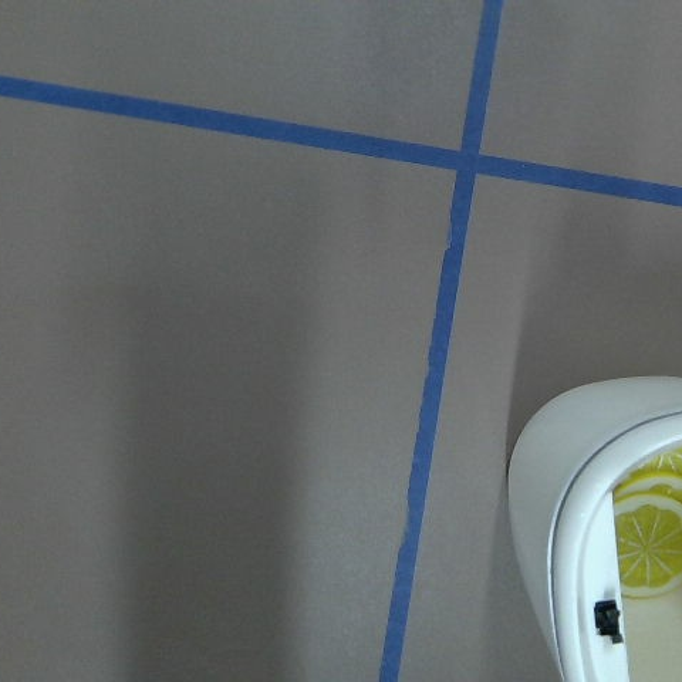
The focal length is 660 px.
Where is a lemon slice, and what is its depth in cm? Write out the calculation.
Location: (658, 539)
Endpoints: (654, 493), (662, 592)
Size in pixels = √((662 − 654)² + (592 − 493)²) = 99 px
Real size ≈ 5.4 cm
Depth = focal length × real size / size in pixels = 660 × 5.4 / 99 = 36.0 cm
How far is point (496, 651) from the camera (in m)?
0.36
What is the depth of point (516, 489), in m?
0.31
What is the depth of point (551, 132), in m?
0.34
